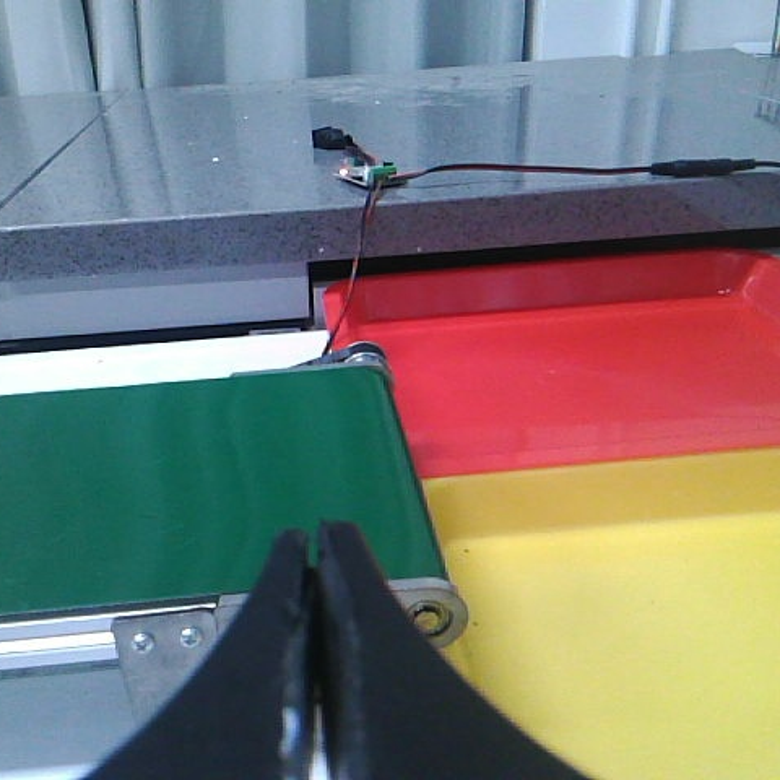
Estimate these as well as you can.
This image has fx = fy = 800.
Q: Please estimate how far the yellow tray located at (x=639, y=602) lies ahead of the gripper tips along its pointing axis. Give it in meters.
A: 0.185
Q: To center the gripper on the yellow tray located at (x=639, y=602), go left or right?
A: right
